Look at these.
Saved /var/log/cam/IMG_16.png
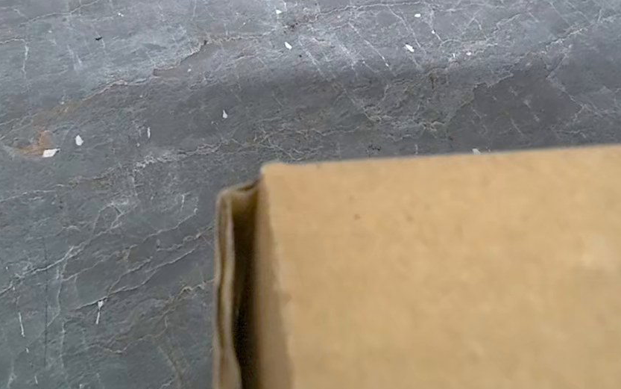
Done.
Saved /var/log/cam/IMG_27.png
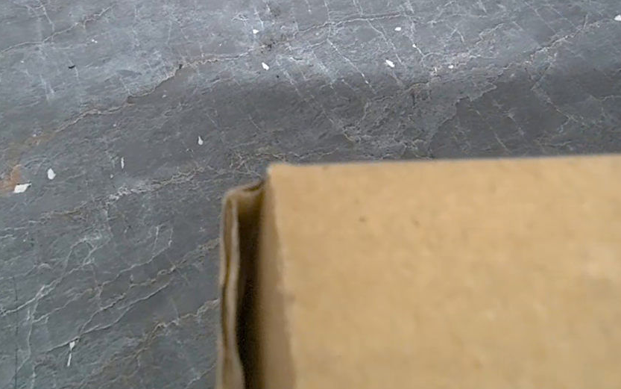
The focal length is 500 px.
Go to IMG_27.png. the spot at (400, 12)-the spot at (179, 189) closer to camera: the spot at (179, 189)
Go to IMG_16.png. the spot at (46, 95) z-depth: 234mm
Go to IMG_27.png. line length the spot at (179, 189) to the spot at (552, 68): 228mm
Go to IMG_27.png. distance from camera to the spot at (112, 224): 222mm
